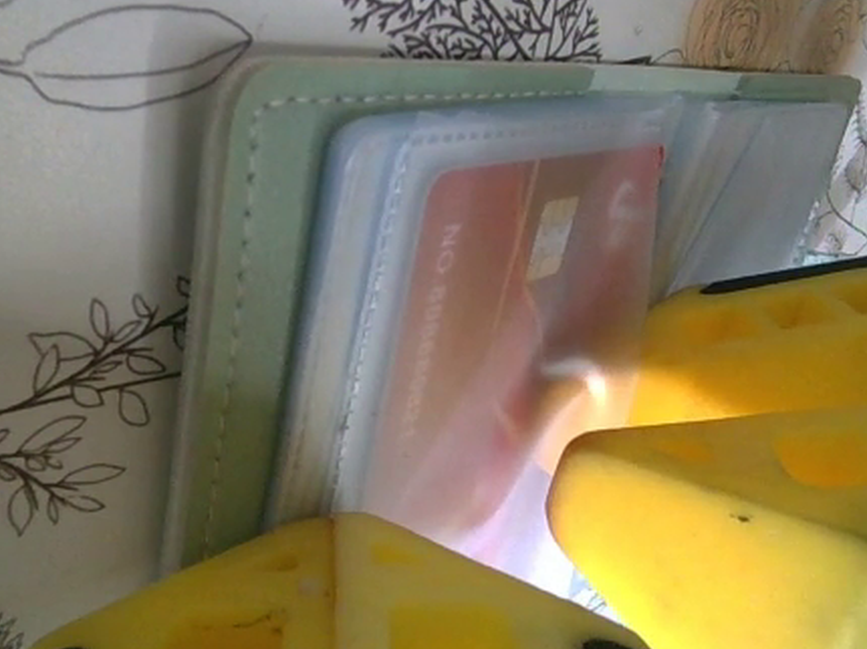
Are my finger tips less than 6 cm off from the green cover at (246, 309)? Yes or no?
yes
